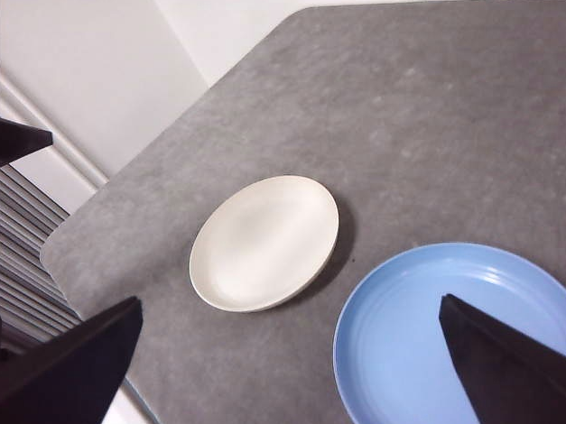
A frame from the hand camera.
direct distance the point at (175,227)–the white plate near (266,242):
18 centimeters
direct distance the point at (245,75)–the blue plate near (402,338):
65 centimeters
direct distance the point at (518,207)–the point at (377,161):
18 centimeters
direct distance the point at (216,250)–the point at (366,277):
22 centimeters
